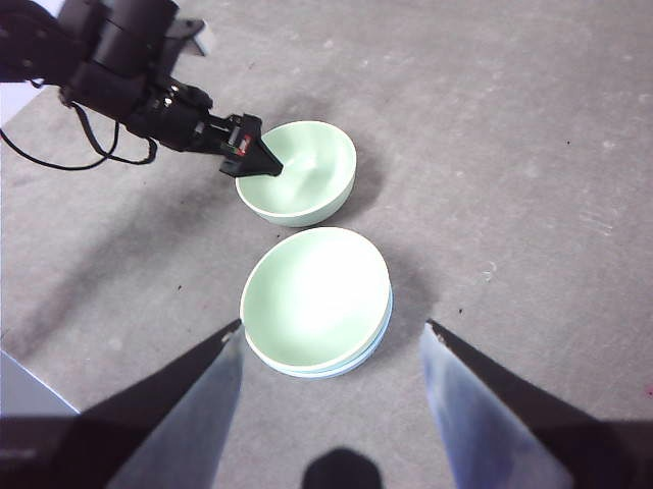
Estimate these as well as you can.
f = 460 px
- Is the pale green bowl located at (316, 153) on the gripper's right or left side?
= left
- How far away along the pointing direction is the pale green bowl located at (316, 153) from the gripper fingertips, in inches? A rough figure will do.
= 17
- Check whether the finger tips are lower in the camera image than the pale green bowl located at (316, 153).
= yes
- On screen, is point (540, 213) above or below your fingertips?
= above
